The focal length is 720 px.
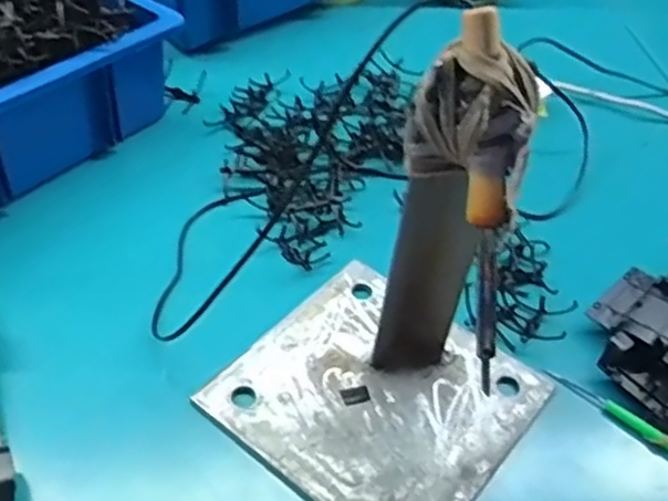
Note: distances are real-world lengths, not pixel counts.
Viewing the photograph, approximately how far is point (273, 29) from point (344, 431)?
556 mm

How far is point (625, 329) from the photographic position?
566 mm

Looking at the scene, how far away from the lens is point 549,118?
2.688ft

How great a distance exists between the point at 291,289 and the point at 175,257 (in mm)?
104

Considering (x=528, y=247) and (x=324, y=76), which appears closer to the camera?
(x=528, y=247)

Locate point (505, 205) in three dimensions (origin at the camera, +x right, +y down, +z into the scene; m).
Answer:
(0.094, -0.025, 0.398)

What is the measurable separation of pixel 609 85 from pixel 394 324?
48.1 centimetres

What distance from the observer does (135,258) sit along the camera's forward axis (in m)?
0.612

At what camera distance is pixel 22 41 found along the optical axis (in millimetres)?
602

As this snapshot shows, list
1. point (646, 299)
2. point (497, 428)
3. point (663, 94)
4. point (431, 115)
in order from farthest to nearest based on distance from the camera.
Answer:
point (663, 94) > point (646, 299) > point (497, 428) > point (431, 115)

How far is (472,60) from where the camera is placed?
378 mm

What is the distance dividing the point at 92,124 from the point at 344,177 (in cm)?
24.6

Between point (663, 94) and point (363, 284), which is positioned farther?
point (663, 94)

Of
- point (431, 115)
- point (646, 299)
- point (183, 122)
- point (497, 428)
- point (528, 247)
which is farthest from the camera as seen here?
point (183, 122)

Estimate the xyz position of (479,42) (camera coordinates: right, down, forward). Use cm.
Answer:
(7.5, -10.7, 37.6)

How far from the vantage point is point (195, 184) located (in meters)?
0.684

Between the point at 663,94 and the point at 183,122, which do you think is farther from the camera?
the point at 663,94

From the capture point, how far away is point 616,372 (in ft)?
1.802

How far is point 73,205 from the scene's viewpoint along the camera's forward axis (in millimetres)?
670

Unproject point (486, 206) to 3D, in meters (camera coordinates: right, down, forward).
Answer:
(0.084, -0.024, 0.403)

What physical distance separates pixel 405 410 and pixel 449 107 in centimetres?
23.4

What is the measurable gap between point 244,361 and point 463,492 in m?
0.185

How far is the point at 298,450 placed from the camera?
48.9 cm
